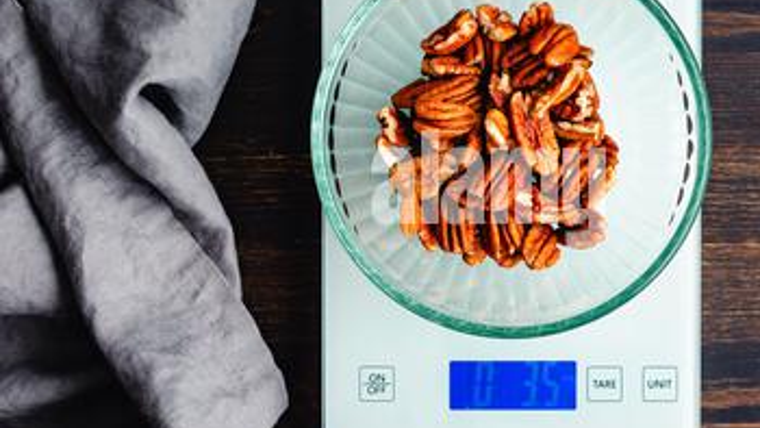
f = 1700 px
the pile of pecan grip opening:
9.2 centimeters
the pecan half at [535, 135] end-to-end length:
3.1 centimeters
true distance the pecan half at [535, 135] to the clear glass bowl rim at [328, 103]:
8.4 centimeters
